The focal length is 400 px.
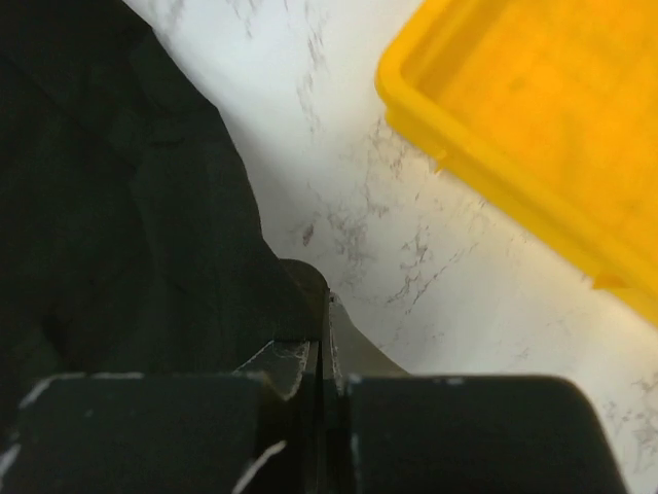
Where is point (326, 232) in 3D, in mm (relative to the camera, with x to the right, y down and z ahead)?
(0, -10, 257)

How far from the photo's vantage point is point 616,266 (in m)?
0.208

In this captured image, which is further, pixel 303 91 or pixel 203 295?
pixel 303 91

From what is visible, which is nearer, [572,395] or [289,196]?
[572,395]

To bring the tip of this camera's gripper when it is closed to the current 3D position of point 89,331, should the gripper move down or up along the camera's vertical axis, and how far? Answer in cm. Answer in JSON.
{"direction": "down", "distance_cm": 2.8}

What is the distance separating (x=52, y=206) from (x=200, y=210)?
93mm

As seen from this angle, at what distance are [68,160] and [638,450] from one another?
0.404 m

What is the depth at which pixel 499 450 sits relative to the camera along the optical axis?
0.030m

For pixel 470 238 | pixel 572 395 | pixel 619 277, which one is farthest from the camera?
pixel 470 238

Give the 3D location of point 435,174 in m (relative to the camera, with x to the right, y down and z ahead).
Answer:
(0.072, -0.048, 0.265)

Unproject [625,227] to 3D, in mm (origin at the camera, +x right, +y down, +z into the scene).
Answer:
(201, -14, 268)

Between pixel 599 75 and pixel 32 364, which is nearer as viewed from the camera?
pixel 32 364

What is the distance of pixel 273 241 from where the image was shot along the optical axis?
254mm

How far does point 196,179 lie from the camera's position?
233 mm

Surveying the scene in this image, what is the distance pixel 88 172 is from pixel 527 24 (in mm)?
307

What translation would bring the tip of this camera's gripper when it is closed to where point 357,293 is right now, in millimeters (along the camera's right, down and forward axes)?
(21, 8, 106)

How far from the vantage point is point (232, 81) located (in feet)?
0.858

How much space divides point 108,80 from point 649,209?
36.6 cm

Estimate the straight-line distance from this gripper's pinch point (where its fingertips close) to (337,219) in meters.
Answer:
0.116

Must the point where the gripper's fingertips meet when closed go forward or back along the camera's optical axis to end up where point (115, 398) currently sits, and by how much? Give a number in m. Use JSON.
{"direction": "back", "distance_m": 0.116}

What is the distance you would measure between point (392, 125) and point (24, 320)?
249 mm

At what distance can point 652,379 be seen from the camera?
263 mm

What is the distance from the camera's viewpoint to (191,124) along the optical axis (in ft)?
0.810

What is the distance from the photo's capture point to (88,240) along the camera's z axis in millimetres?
238

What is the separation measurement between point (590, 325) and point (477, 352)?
80 mm

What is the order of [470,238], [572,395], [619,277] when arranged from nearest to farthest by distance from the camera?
[572,395]
[619,277]
[470,238]

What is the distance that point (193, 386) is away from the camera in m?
0.034
